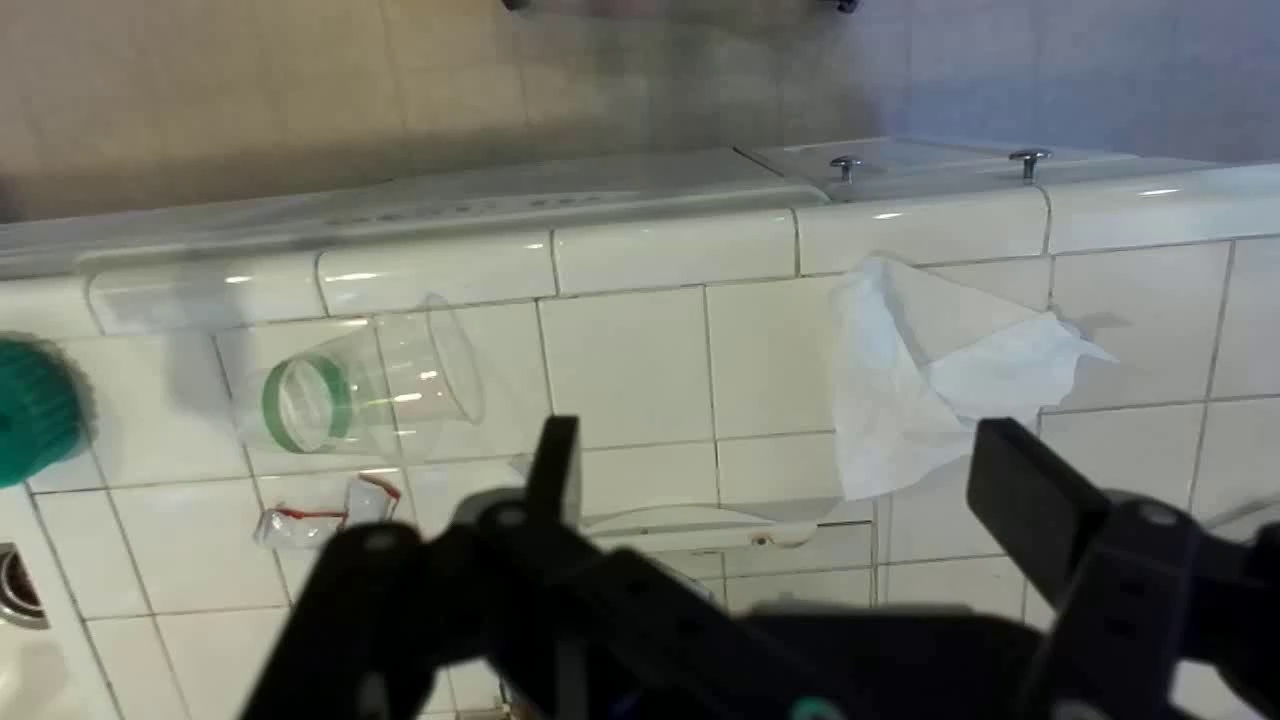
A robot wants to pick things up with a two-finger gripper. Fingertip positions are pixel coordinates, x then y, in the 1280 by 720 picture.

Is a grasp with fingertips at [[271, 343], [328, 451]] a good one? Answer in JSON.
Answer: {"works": true}

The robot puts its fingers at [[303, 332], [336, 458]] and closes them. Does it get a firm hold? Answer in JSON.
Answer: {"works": false, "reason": "slips"}

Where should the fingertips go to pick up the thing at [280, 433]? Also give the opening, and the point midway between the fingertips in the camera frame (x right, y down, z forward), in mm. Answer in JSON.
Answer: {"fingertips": [[256, 403], [334, 388]], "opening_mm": 54, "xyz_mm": [-225, 23, 475]}

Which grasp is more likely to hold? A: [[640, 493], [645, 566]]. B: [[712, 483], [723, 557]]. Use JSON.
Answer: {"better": "B", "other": "off_balance"}

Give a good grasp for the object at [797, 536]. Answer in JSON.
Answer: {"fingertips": [[729, 479], [729, 556]]}

